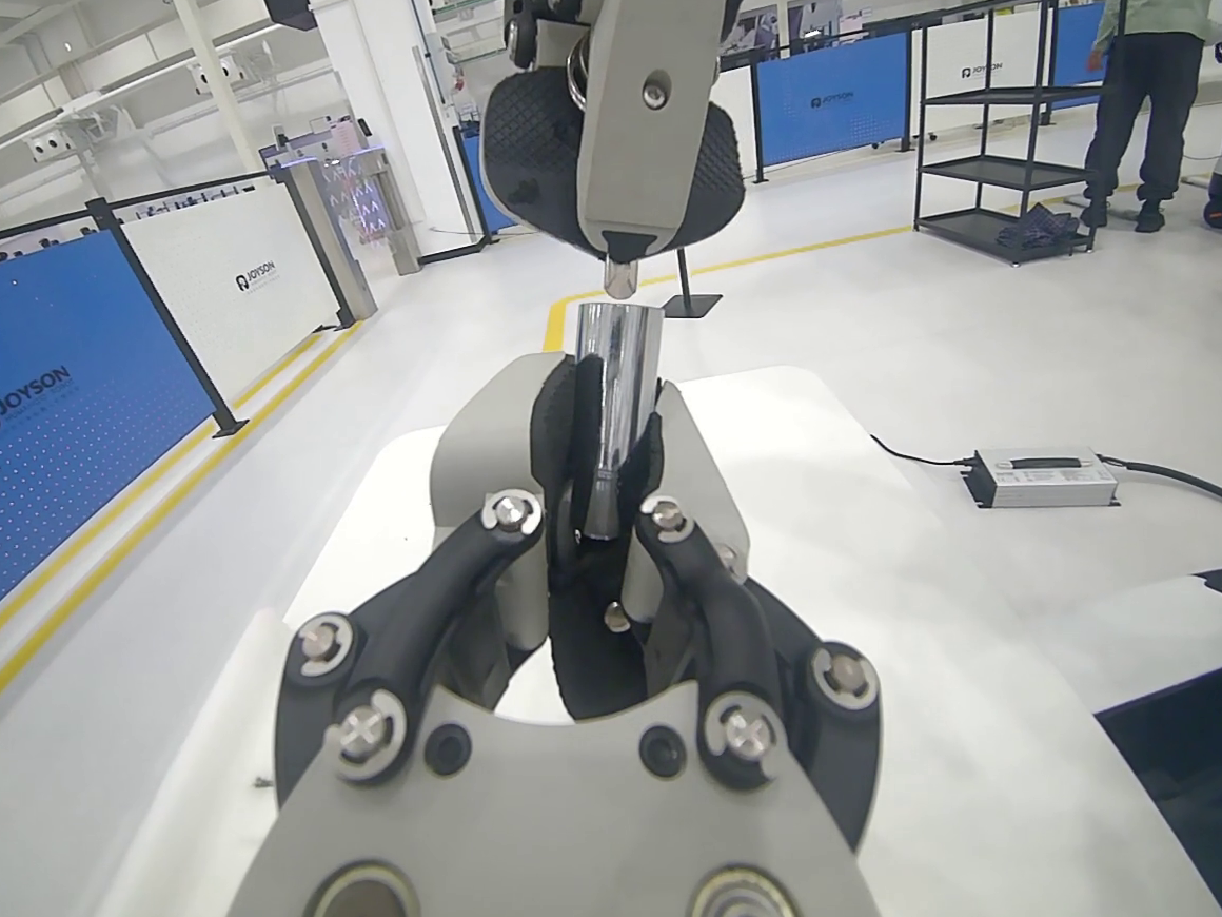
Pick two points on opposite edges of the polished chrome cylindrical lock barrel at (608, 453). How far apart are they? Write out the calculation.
Actual size ≈ 5.2 cm
Edges: (602, 541), (621, 302)
Apparent size = √((621 - 602)² + (541 - 302)²) = 240 px
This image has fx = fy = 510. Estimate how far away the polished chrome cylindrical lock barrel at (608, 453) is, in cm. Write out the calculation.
Distance = focal length · actual size / apparent size = 510 · 5.2 / 240 = 11.1 cm
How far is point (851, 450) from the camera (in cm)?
49.7
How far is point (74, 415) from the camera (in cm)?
183.8
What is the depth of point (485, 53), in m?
5.26
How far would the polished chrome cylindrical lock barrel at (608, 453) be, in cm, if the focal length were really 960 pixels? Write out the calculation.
Distance = focal length · actual size / apparent size = 960 · 5.2 / 240 = 20.8 cm
